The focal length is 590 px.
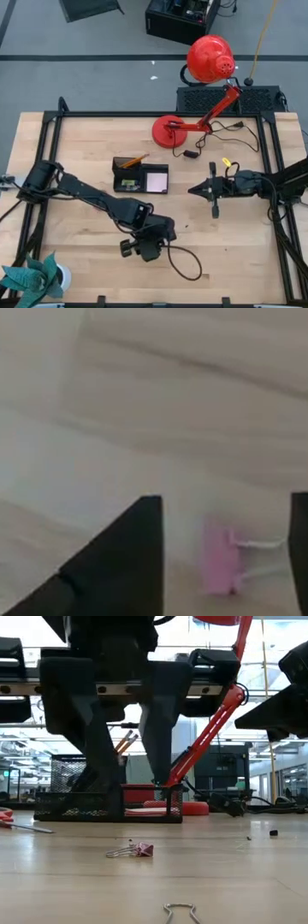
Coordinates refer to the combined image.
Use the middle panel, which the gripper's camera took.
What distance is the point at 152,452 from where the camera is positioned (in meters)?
0.150

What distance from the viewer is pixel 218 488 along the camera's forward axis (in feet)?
0.480

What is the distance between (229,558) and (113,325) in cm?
6.8

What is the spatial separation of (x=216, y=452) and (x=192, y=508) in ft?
0.050

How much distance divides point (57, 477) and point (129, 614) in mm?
85

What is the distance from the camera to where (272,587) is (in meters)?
0.142

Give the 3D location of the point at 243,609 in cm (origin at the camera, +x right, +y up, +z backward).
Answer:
(2.1, -3.5, -14.2)

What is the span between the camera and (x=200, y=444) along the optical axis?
0.148m

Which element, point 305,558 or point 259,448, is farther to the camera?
point 259,448

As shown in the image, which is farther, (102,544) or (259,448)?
(259,448)

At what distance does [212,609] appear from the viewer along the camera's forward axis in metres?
0.144

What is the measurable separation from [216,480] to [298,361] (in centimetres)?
3.7

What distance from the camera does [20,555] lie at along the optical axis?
153mm

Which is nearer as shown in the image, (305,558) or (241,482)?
(305,558)

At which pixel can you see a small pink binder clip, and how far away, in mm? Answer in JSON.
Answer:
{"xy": [220, 560], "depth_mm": 144}

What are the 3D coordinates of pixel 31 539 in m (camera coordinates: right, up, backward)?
(-0.031, -0.019, -0.153)

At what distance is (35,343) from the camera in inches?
6.22

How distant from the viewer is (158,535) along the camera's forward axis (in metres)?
0.092
